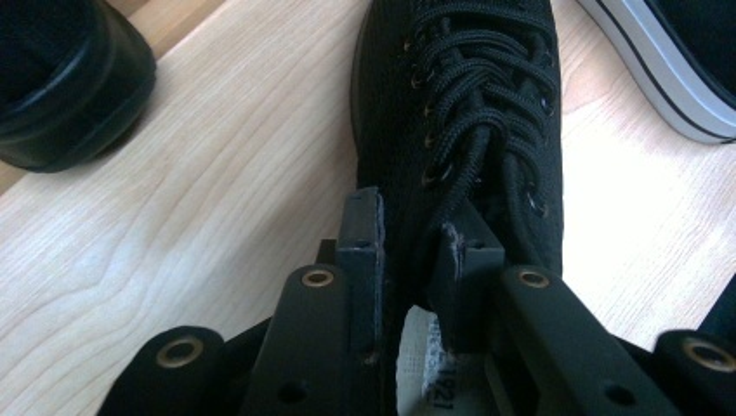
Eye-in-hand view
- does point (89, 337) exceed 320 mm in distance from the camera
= nope
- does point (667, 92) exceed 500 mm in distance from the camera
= nope
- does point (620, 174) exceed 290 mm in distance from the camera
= nope
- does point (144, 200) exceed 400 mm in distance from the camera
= nope
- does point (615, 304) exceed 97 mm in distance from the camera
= yep
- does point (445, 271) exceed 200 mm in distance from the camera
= nope
